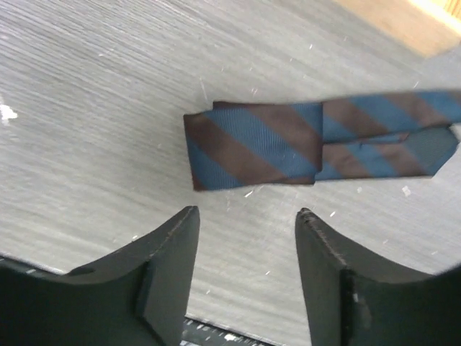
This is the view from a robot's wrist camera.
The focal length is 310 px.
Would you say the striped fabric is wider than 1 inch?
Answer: yes
